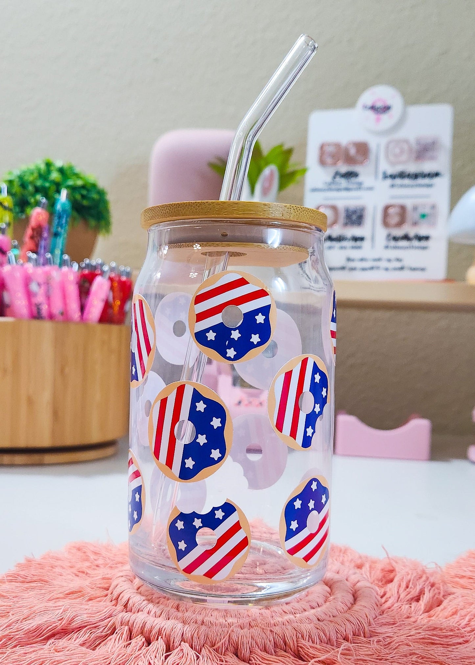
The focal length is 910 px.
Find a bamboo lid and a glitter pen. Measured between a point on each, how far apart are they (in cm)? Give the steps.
Bamboo lid: at (232, 213), depth ≈ 33.3 cm
Glitter pen: at (60, 227), depth ≈ 64.5 cm
Difference in the image plane ≈ 12.7 cm
Depth difference = 64.5 − 33.3 = 31.2 cm
Total distance = √(difference in the image plane² + depth difference²) = √(12.7² + 31.2²) = 33.7 cm
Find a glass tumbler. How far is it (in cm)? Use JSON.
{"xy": [231, 403], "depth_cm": 34.4}
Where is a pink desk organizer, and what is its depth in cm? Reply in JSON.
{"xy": [382, 439], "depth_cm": 67.8}
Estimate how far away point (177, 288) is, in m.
0.349
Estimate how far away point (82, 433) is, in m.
0.615
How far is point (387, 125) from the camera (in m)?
0.706
